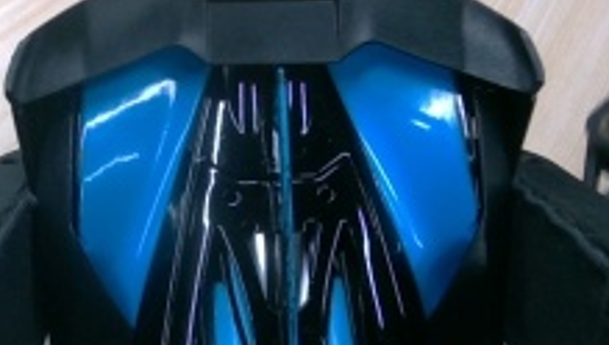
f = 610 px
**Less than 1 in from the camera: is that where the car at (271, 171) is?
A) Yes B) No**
B

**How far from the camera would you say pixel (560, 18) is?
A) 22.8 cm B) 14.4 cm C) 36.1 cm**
C

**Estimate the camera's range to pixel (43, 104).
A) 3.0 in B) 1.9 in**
A

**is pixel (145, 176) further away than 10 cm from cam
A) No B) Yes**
A

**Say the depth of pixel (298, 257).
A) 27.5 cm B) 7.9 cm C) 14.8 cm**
B

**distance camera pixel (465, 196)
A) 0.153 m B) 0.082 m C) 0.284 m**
B

